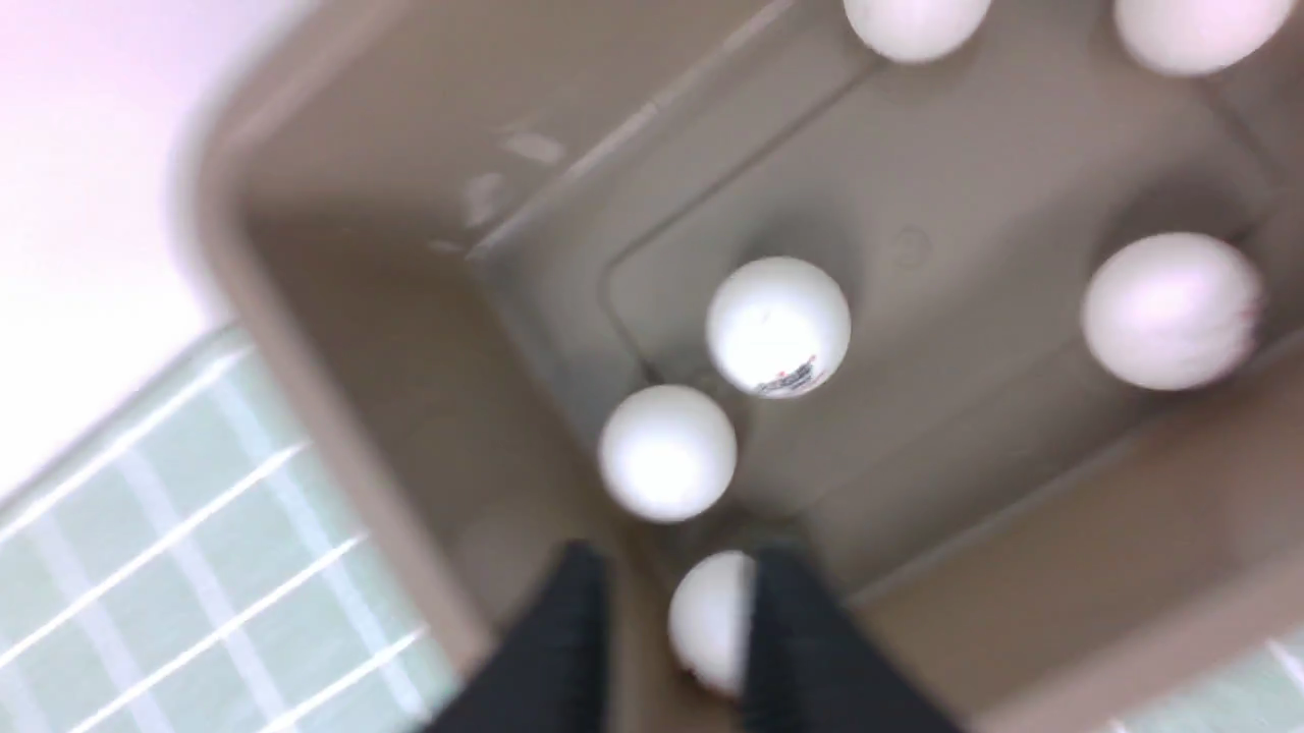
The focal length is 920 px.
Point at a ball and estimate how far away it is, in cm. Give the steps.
Position in the image: (780, 314)
Opposite edges: (707, 327), (850, 327)
Apparent size = 850 − 707 = 143 px
Real size ≈ 3.8 cm
Depth = focal length × real size ÷ apparent size = 920 × 3.8 ÷ 143 = 24.4 cm
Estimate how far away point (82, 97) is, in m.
0.312
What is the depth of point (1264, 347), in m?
0.236
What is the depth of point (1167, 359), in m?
0.218
